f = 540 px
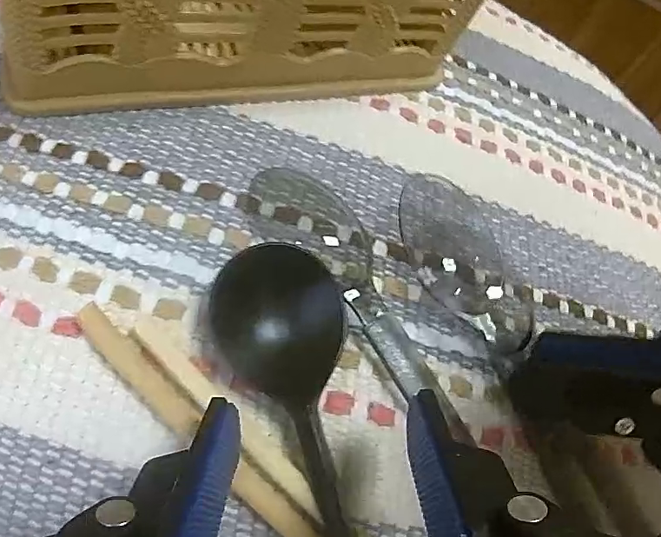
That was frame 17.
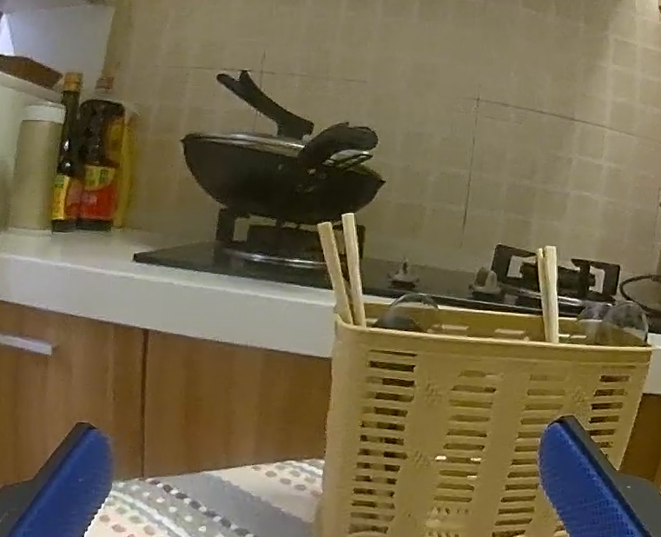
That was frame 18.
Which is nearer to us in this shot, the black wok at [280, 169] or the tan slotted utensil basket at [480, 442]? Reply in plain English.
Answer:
Closer: the tan slotted utensil basket
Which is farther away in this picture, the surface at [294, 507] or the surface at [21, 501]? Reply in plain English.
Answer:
The surface at [294, 507], I'd say.
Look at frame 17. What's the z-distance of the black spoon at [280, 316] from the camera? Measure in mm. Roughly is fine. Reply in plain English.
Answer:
Roughly 138 millimetres from the viewpoint.
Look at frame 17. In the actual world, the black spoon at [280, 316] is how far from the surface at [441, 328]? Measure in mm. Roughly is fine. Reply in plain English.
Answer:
About 59 millimetres, straight-line.
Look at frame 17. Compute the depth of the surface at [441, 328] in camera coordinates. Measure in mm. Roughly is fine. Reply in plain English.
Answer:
169 millimetres.
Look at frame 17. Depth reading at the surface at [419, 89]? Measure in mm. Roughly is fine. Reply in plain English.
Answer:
About 224 millimetres.
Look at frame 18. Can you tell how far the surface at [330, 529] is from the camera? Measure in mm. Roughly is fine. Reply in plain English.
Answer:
The depth is 283 millimetres.
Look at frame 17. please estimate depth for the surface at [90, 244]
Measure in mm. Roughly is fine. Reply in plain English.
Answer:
145 millimetres or so.
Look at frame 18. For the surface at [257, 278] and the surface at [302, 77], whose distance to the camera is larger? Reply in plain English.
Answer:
The surface at [302, 77] is the farther one.
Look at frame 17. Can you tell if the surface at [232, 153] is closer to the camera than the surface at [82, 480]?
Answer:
nope
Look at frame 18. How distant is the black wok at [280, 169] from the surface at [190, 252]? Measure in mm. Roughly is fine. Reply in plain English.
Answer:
My estimate is 161 millimetres.
